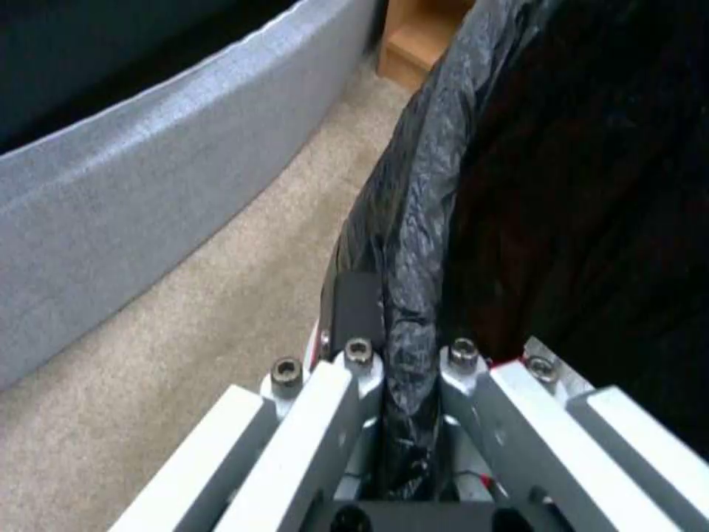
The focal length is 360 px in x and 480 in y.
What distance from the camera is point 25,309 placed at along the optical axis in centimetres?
36.8

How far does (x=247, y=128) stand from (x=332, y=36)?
209 millimetres

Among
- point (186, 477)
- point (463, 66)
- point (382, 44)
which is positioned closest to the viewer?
point (186, 477)

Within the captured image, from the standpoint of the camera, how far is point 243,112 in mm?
478

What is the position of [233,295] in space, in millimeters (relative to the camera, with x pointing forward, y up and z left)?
(505, -32, 171)

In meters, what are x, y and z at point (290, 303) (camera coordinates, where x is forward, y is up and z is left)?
(0.514, -0.042, 0.091)

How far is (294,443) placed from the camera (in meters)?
0.071

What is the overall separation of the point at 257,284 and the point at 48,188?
0.250 meters

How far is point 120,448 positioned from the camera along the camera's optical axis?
393 millimetres

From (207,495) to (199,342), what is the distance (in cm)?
43.8

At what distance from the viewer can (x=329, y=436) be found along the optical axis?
0.075 metres

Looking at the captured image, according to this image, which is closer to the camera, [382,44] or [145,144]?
[145,144]

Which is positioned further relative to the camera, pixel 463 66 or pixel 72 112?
pixel 72 112

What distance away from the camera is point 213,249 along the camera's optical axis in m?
0.533

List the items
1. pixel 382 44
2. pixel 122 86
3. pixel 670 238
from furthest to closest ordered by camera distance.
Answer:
pixel 382 44 → pixel 122 86 → pixel 670 238

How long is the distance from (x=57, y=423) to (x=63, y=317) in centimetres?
8.8

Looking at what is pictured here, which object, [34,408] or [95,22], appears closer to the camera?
[95,22]

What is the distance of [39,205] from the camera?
0.331m

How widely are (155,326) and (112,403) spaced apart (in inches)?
3.22

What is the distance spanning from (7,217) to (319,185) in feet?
1.338

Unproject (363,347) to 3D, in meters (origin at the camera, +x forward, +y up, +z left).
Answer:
(0.097, -0.017, -0.002)

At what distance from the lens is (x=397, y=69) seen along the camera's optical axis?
0.790 m

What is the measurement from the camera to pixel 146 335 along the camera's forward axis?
1.499ft
